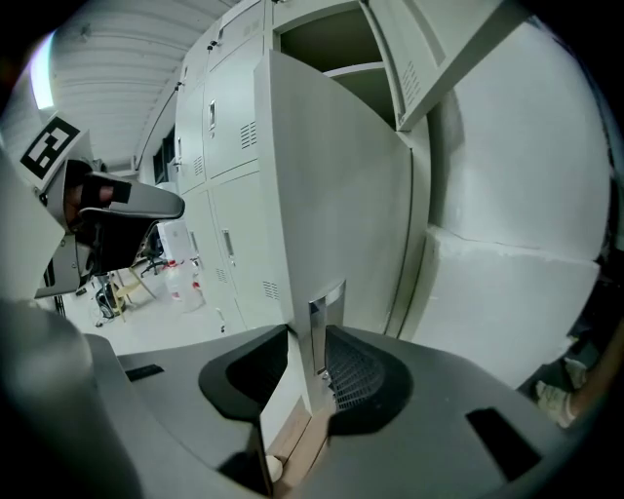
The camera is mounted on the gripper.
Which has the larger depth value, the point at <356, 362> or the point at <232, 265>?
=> point at <232, 265>
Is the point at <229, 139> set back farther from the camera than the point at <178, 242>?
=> no
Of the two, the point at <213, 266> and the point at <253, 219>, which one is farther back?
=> point at <213, 266>
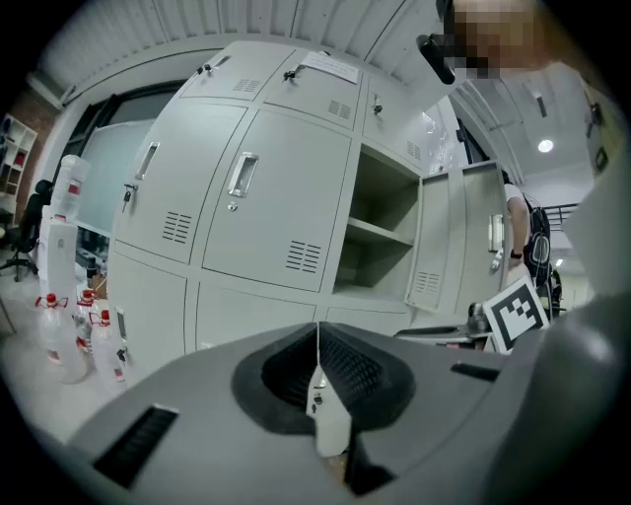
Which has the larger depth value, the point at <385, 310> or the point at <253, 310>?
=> point at <385, 310>
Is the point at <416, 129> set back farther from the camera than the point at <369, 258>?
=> no
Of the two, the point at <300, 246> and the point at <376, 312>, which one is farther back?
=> point at <376, 312>
